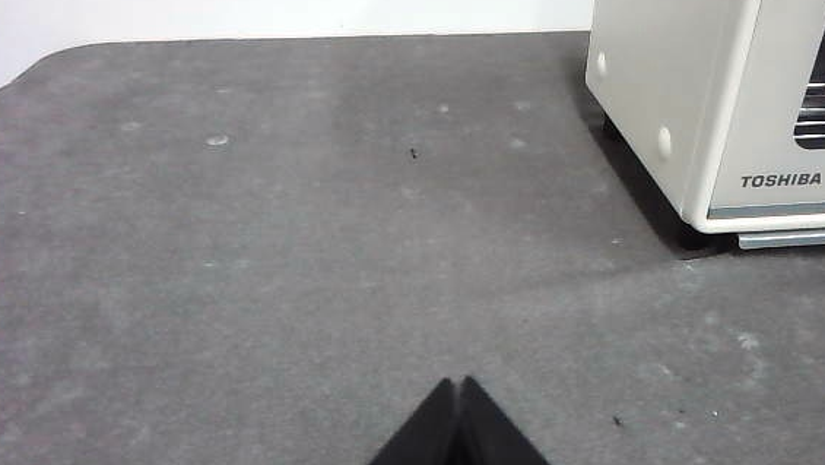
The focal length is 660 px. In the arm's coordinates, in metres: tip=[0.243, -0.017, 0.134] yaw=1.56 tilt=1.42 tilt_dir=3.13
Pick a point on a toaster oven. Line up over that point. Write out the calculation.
Toaster oven: at (751, 48)
Going straight down, the gripper lands: below the picture
Offset right in the picture ≈ 0.126 m
Offset up in the picture ≈ 0.198 m
Picture right, in the arm's axes = (cos(yaw), sin(yaw)) = (cos(1.56), sin(1.56)) = (0.011, 1.000)
Picture up, in the arm's axes = (-sin(yaw), cos(yaw)) = (-1.000, 0.011)
Move = offset right × picture right + offset up × picture up = 0.126 × (0.011, 1.000) + 0.198 × (-1.000, 0.011) = (-0.197, 0.128) m
New position = tip + move = (0.243, -0.017) + (-0.197, 0.128) = (0.046, 0.111) m
Distance to move = √((-0.197)² + 0.128²) = 0.235 m
Already lined up (within 0.02 m)? 0.235 ≥ 0.02, so no
